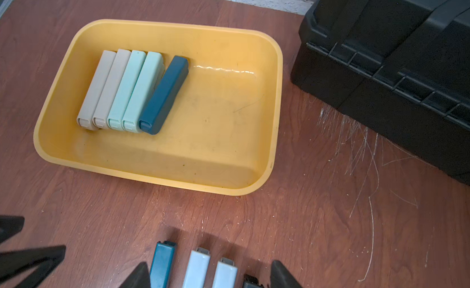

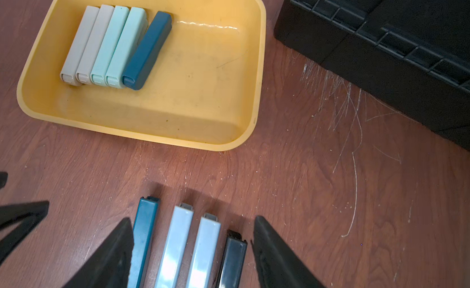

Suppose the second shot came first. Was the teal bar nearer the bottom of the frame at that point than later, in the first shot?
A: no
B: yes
A
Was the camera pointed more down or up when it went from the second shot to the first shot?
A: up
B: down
A
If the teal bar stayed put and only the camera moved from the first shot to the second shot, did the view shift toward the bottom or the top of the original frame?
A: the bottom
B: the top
A
